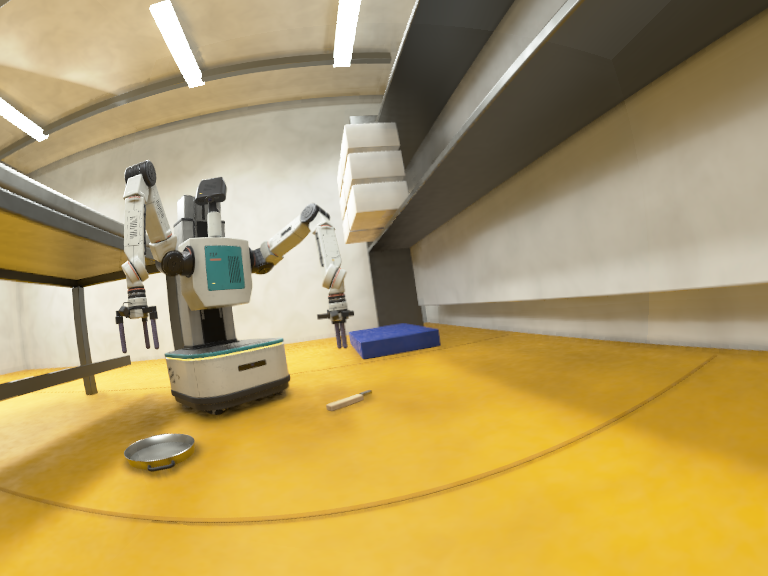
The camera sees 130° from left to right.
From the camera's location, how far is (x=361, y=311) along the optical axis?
13.916 feet

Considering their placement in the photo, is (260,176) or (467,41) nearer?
(467,41)

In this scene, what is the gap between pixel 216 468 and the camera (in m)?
0.69

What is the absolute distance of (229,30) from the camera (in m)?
2.58

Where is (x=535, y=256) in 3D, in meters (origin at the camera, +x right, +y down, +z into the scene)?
(0.738, -0.153, 1.526)

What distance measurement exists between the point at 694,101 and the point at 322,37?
12.371 feet

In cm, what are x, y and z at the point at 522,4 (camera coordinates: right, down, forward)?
(65.4, -133.9, 110.0)

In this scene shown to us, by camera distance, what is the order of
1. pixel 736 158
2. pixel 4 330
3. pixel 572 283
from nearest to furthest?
pixel 736 158, pixel 572 283, pixel 4 330

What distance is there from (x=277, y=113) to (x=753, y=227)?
5032 mm

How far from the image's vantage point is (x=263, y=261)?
152.7 centimetres

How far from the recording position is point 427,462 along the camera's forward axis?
2.164 ft

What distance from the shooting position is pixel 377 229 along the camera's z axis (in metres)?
2.80

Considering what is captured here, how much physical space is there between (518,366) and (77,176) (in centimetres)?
621.3

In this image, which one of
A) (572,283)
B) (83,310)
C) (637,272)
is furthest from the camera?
(83,310)

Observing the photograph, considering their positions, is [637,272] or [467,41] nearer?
[637,272]

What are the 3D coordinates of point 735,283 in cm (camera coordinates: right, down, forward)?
(94.1, -1.2, 55.0)

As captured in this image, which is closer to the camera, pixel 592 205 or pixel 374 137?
pixel 592 205

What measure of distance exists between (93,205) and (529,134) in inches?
217.63

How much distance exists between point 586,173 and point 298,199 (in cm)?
369.8

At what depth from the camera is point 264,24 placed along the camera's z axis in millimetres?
2649

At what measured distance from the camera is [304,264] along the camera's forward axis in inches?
163.43

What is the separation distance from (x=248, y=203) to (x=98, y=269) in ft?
8.92

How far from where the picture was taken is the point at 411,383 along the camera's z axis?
1378mm
